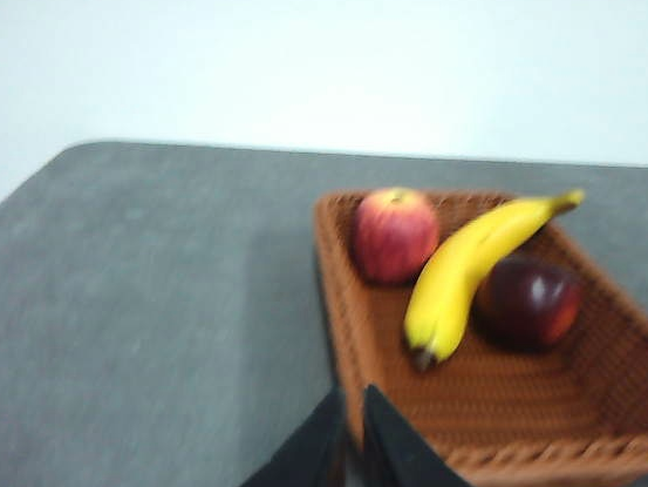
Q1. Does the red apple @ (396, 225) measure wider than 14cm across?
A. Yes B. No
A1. B.

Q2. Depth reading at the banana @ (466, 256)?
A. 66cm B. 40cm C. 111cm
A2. B.

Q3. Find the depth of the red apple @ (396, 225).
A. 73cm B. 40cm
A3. B.

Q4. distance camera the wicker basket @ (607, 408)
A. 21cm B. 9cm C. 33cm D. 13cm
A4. C.

